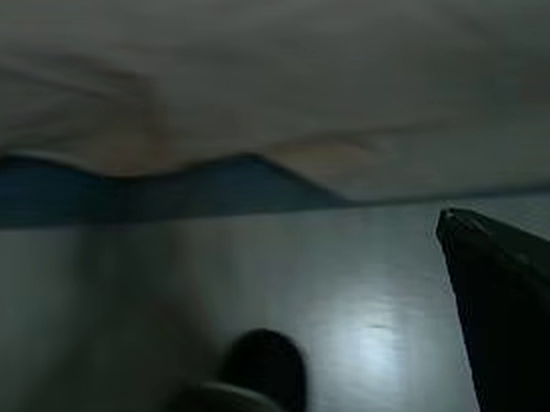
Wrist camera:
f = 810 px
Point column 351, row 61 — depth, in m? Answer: 0.264 meters
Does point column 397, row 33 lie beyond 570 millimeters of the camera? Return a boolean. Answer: false
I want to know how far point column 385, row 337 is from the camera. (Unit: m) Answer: 0.630 meters
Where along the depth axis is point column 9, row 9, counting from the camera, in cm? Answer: 21.5 centimeters
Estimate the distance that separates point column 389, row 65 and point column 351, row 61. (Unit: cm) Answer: 1.5 centimeters
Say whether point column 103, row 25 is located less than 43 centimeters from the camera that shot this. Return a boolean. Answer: true
